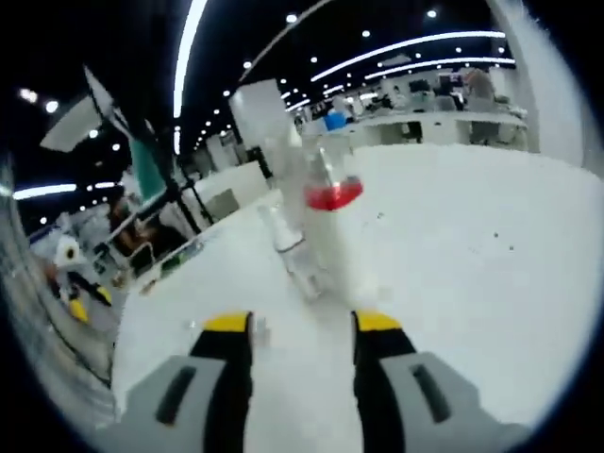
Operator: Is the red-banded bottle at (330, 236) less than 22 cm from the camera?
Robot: Yes.
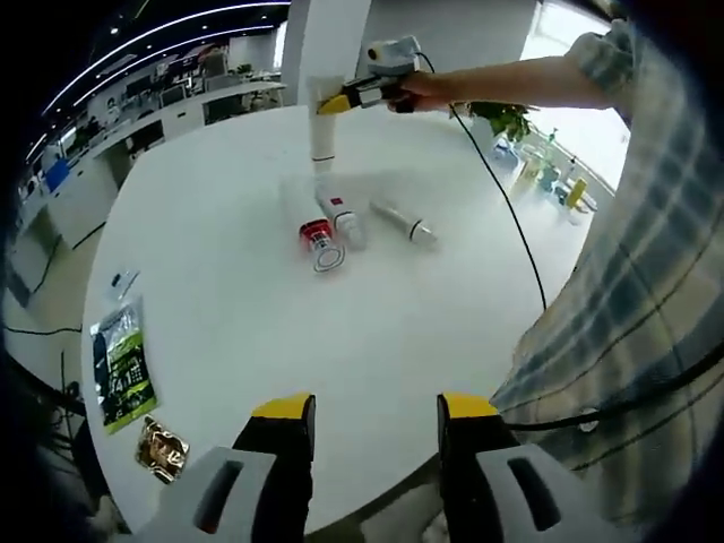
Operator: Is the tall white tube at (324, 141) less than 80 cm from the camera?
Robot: Yes.
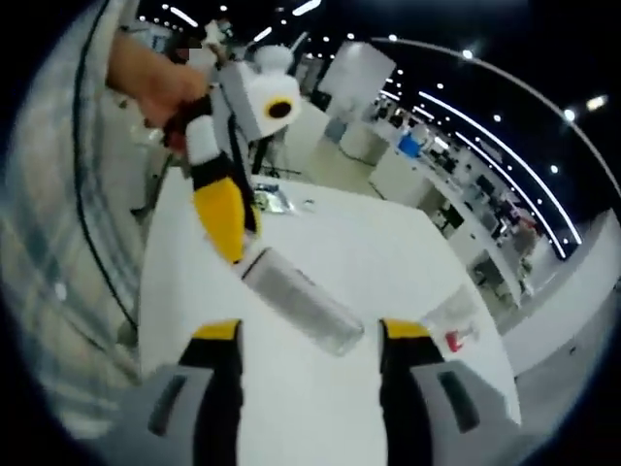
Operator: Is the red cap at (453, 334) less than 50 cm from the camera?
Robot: Yes.
